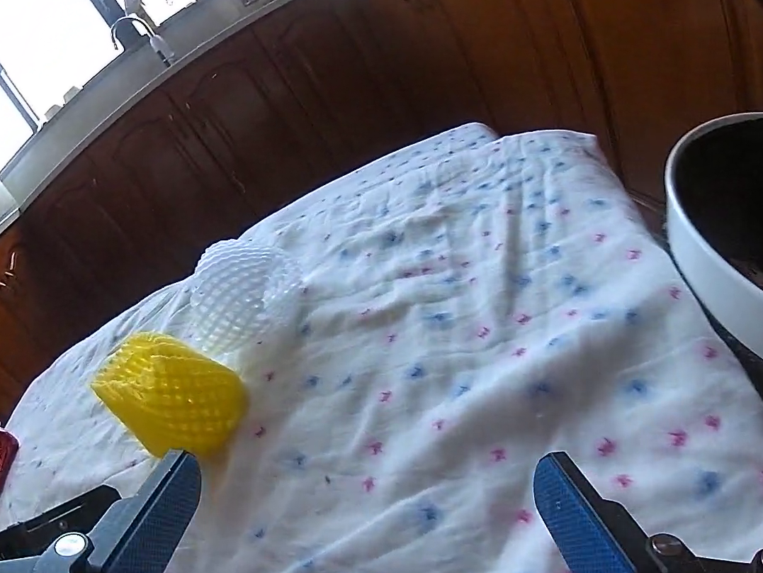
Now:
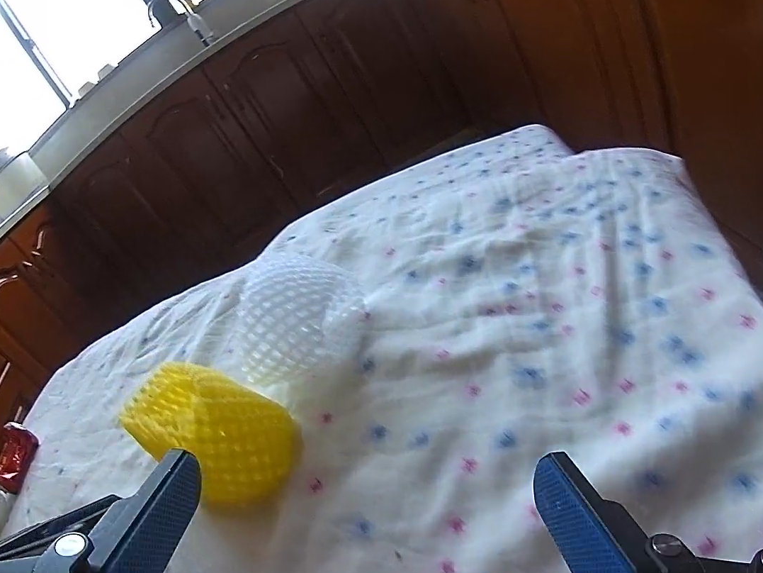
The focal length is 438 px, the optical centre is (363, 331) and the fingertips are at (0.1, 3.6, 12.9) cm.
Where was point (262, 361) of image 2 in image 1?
[212, 329]
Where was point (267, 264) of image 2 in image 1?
[216, 248]
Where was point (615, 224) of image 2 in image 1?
[521, 193]
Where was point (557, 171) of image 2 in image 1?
[474, 156]
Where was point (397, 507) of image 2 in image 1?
[327, 439]
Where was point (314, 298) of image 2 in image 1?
[254, 272]
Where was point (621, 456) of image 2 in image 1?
[513, 371]
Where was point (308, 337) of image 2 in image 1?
[250, 306]
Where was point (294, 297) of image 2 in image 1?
[237, 272]
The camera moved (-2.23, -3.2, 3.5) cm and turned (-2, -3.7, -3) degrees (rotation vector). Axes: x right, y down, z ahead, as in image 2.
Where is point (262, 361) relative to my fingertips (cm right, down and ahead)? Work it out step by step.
Match in image 1: (212, 329)
Lens distortion: small
With the camera's turn undone = (212, 329) rotated by (2, 3.7, 3) degrees = (244, 307)
Disparity in y = 307 - 361 = -54 px
Pixels from centre = 307 - 331 = -24 px
Depth = (focal length × move down - pixels from centre × move ahead) / disparity = (438 × (-3.2) - (-24) × 3.5) / (-54) = (-1401.6 - (-84)) / (-54) = -1317.6 / (-54) = 24.4 cm
Right of the camera ≈ -5.8 cm
Down from the camera ≈ 1.7 cm
From the fingertips = (right, down, depth) - fingertips = (-5.8, 1.7, 24.4) - (0.1, 3.6, 12.9) = (-5.9, -1.9, 11.5) cm
Is that point where the fingertips would close? no
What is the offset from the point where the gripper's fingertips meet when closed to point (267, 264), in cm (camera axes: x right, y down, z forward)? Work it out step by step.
Match in image 1: (216, 248)
Lens distortion: too large to triangulate
Depth ≈ 25.5 cm
Right of the camera ≈ -5.8 cm
Down from the camera ≈ -4.0 cm
From the fingertips = (right, down, depth) - fingertips = (-5.8, -4.0, 25.5) - (0.1, 3.6, 12.9) = (-5.9, -7.6, 12.6) cm
Is that point where the fingertips would close? no
